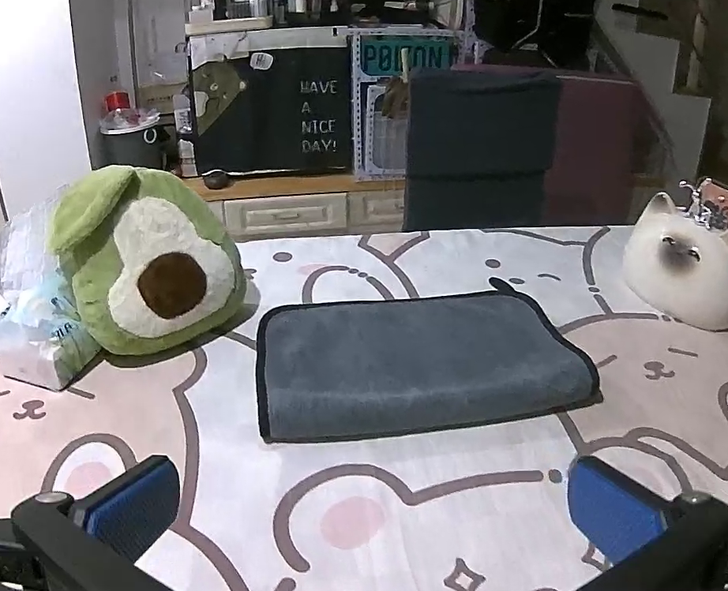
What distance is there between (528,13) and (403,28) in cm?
47.4

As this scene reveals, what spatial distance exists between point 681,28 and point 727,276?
207.2 cm

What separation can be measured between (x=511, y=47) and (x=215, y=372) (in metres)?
1.884

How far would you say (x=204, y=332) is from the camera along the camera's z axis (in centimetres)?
58.8

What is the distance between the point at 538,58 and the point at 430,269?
5.494 feet

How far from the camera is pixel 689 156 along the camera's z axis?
2.361 metres

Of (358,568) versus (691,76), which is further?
(691,76)

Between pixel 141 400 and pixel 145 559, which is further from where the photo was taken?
pixel 141 400

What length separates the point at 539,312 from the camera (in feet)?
1.991

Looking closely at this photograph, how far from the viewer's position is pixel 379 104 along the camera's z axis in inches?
84.06

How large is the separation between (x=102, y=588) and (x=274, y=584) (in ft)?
1.079

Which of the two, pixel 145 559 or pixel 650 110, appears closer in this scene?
pixel 145 559

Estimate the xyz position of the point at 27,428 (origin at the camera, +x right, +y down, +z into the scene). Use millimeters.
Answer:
(-310, 118, 470)

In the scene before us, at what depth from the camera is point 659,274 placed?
61.8cm

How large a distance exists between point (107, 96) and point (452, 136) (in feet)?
5.142

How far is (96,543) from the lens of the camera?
0.078 meters

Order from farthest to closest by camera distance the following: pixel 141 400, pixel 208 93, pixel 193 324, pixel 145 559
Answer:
pixel 208 93
pixel 193 324
pixel 141 400
pixel 145 559

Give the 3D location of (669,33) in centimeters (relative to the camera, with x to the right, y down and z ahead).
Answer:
(126.4, -111.0, 204.7)

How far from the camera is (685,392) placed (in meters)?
0.514

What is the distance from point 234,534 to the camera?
390mm

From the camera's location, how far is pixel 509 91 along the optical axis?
129.9cm

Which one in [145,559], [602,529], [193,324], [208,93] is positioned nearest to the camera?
[602,529]

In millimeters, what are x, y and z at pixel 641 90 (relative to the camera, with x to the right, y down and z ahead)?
(1044, -790, 1966)
